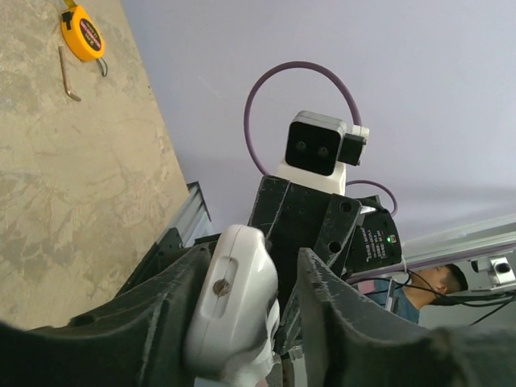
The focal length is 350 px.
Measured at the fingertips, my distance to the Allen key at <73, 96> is 0.373 meters.
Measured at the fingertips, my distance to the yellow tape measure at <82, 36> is 0.417 meters.
